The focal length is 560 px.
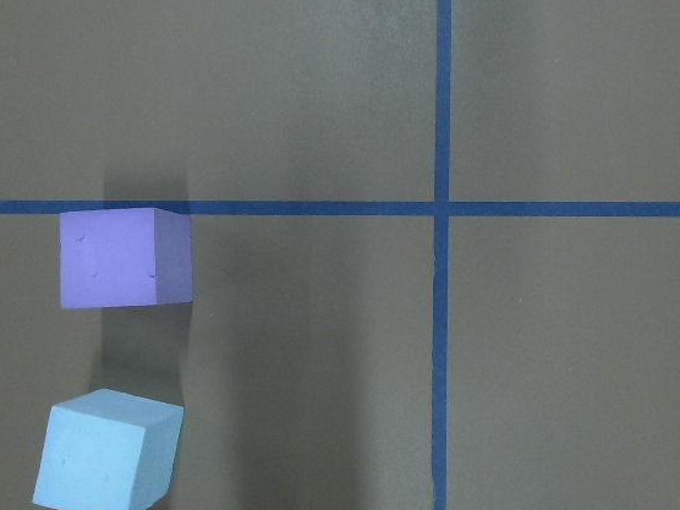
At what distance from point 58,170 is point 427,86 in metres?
0.276

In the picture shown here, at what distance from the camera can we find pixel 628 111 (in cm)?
38.1

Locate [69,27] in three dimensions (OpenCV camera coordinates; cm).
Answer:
(-20.3, -17.0, 42.4)

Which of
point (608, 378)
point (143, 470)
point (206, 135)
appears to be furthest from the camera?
point (206, 135)

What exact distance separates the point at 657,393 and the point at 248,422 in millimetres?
278

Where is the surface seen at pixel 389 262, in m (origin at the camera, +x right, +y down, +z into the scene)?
(0.035, 0.005, 0.393)

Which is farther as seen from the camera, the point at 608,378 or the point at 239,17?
the point at 239,17

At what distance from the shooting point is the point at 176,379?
405 mm

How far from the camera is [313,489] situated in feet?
1.286

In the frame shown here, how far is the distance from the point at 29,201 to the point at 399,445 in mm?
320

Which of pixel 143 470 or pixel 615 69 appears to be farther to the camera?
pixel 615 69

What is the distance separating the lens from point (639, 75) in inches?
14.99

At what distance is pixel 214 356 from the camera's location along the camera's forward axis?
15.86 inches

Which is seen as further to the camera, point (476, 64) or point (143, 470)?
point (476, 64)

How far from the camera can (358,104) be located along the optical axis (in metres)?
0.400

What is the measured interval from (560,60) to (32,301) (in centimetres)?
41.5

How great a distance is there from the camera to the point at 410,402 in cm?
38.8

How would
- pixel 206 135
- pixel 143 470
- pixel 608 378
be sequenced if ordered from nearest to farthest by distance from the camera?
pixel 143 470 < pixel 608 378 < pixel 206 135

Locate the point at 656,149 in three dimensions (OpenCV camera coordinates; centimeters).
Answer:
(21.6, -7.2, 37.8)

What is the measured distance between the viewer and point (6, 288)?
420 millimetres

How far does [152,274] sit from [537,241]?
0.253 meters

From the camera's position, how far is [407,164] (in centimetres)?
39.5

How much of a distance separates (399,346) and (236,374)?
0.380ft
